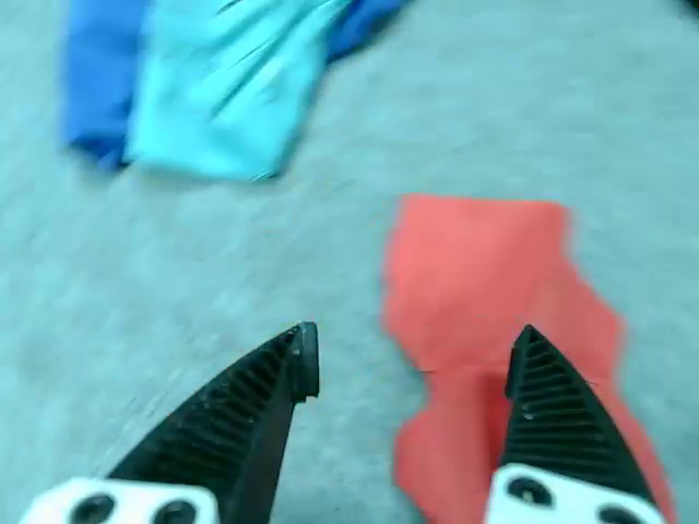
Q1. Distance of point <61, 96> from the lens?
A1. Its depth is about 30.8 centimetres.

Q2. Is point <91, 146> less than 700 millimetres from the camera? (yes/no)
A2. yes

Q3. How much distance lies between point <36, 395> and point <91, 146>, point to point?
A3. Somewhere around 14.5 centimetres.

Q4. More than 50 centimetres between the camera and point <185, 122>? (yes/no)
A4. no

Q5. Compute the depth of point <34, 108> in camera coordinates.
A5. That's 30.6 centimetres.

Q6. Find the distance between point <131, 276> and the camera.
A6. Close to 29.3 centimetres.

